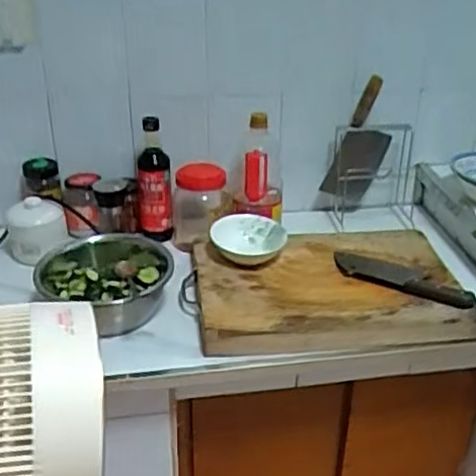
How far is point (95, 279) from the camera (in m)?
0.97
